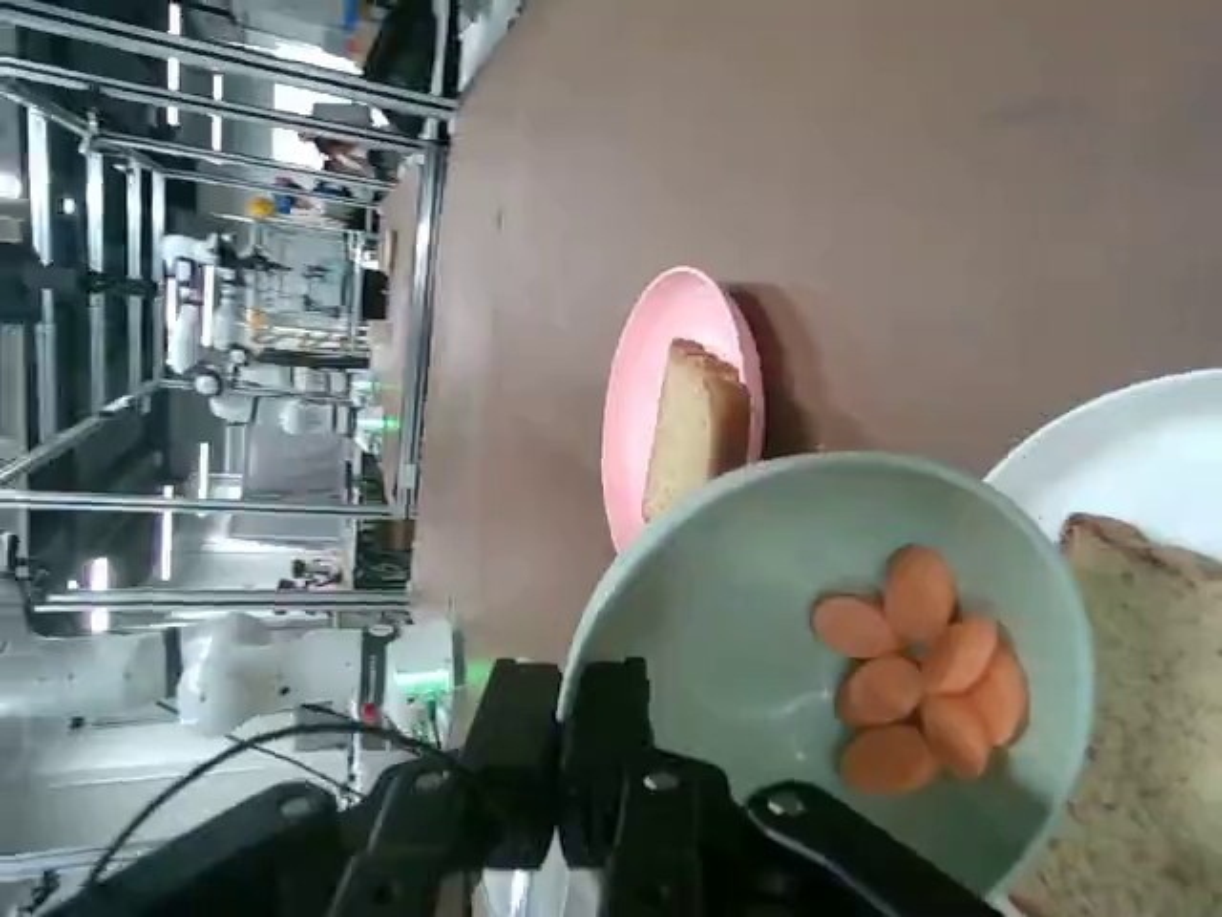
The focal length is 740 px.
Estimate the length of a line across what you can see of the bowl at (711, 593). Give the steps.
Actual size ≈ 9.6 cm
Edges: (631, 546), (1089, 732)
Size in the image = √((1089 − 631)² + (732 − 546)²) = 494 px
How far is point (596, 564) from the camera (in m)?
0.63
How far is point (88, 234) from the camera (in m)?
3.47
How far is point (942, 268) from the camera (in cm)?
28.6
